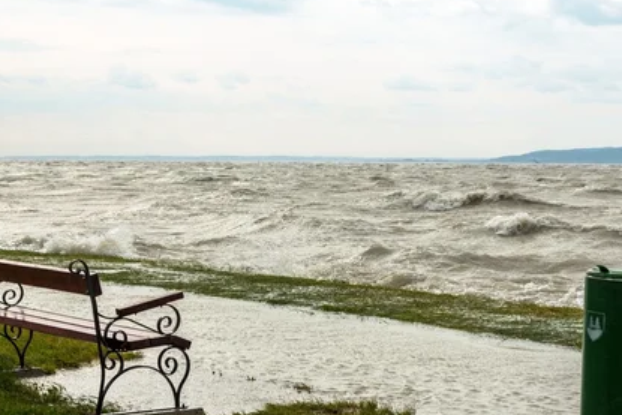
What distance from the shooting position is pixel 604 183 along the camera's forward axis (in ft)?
257

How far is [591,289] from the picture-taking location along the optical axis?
6.27 meters

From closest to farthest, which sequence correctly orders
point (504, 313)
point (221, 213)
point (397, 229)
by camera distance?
1. point (504, 313)
2. point (397, 229)
3. point (221, 213)

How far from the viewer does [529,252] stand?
28.8 m

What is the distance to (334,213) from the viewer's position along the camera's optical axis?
1720 inches

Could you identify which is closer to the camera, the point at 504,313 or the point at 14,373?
the point at 14,373

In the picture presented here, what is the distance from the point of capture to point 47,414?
24.7 ft

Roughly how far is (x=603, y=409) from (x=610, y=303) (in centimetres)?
71

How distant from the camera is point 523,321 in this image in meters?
14.5

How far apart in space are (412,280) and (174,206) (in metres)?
28.2

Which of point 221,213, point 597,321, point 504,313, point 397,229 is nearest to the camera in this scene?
point 597,321

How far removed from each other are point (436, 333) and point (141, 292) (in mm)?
5984

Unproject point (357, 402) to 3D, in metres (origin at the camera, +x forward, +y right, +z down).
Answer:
(8.59, 0.42, 1.77)

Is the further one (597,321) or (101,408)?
(101,408)

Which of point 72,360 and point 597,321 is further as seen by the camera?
point 72,360

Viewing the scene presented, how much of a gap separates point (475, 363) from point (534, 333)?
2.71m

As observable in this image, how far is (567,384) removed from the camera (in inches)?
384

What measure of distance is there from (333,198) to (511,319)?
42.5 meters

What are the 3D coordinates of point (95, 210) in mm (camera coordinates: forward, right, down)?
(47061, -10682, 151)

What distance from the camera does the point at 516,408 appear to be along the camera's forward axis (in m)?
8.54

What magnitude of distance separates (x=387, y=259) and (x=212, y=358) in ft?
49.4

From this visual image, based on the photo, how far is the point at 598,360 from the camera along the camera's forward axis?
621cm

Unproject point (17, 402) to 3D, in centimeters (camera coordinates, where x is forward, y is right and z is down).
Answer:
(783, -242, 161)
